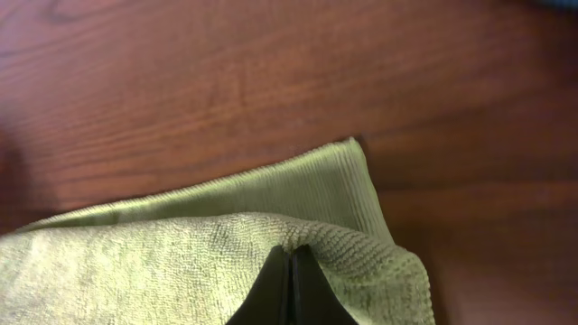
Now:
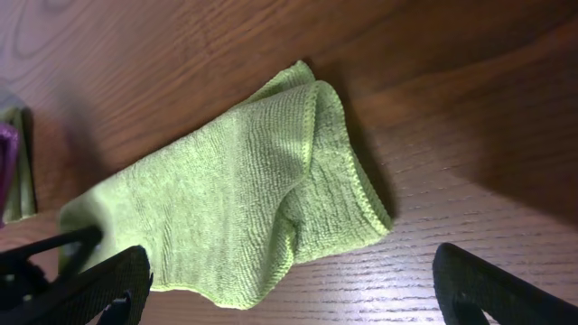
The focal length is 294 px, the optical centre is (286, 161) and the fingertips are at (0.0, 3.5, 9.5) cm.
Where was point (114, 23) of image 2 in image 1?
[129, 49]
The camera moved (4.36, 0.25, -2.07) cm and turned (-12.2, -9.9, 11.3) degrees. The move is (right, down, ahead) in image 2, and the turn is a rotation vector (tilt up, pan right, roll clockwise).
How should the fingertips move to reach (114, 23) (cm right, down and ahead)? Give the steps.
Match in image 1: (129, 49)
Lens distortion: small
Corrected for the turn = (129, 49) rotated by (12.2, 9.9, -11.3) degrees = (153, 14)
Disparity in x = 153 - 114 = 39 px
Pixels from centre = 153 - 286 = -133 px
Depth = (focal length * move right - pixels from centre * move ahead) / disparity = (294 * 4.36 - (-133) * (-2.07)) / 39 = (1281.84 - 275.31) / 39 = 1006.53 / 39 = 25.8 cm
Right of the camera: about -15.3 cm
Down from the camera: about -12.2 cm
From the fingertips = (right, down, depth) - fingertips = (-15.3, -12.2, 25.8) - (0.0, 3.5, 9.5) = (-15.3, -15.7, 16.3) cm
Between the fingers? no
